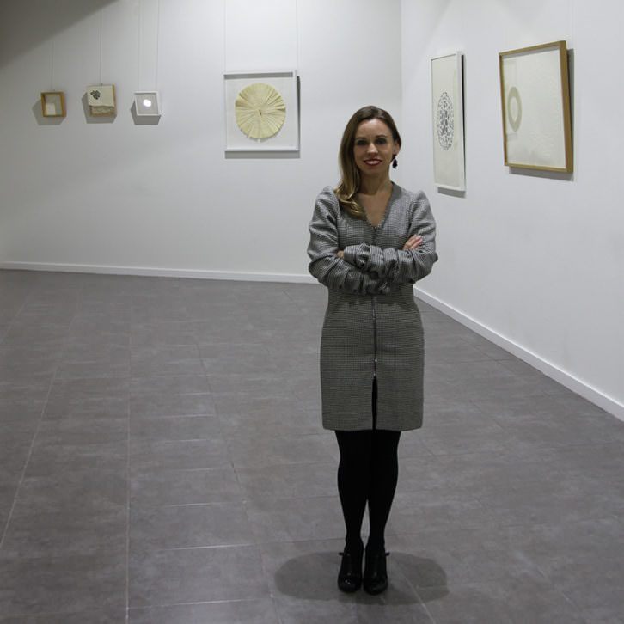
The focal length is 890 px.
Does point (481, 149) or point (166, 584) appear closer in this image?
point (166, 584)

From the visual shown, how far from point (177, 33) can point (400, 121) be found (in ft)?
8.42

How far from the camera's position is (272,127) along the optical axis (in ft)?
30.8

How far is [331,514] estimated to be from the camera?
3.69 metres

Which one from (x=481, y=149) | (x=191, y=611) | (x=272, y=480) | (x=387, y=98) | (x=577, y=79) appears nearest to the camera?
(x=191, y=611)

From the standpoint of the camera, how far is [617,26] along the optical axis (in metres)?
4.65

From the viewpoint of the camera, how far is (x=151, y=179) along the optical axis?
9859 millimetres

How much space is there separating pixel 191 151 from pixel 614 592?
24.9 ft

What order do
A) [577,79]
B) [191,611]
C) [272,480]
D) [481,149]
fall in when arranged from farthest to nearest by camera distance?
1. [481,149]
2. [577,79]
3. [272,480]
4. [191,611]

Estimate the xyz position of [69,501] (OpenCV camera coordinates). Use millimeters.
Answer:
(-1041, 813, 3820)

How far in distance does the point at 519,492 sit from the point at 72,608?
195cm

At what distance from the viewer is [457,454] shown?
4.38m

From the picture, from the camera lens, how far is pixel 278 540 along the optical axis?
3.45m

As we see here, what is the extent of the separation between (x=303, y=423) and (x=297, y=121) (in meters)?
5.15

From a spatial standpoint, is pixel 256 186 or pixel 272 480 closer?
pixel 272 480

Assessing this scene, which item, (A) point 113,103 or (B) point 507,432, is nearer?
(B) point 507,432

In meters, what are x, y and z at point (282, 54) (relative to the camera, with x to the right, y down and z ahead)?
(-0.31, -2.69, 9.30)

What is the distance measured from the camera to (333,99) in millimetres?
9258

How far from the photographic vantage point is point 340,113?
30.5 feet

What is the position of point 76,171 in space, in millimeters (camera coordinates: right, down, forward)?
(-2653, -1586, 10055)

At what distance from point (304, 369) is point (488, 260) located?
177cm

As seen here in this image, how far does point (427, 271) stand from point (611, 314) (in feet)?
7.85

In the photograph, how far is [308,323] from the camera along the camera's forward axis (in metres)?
7.45
